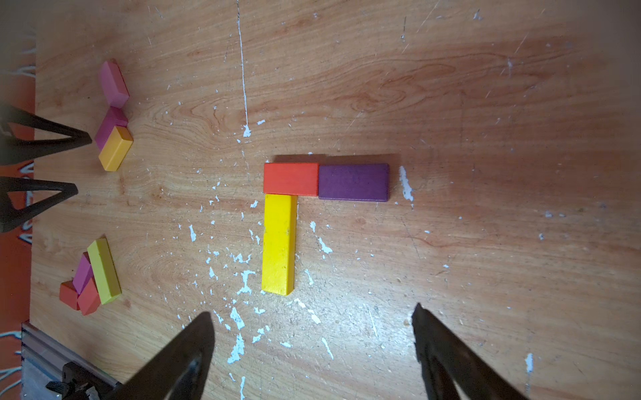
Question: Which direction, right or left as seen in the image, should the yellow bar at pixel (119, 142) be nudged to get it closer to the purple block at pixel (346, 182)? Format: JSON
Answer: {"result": "right"}

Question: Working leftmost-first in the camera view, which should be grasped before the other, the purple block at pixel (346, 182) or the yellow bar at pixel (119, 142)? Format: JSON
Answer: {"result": "the yellow bar"}

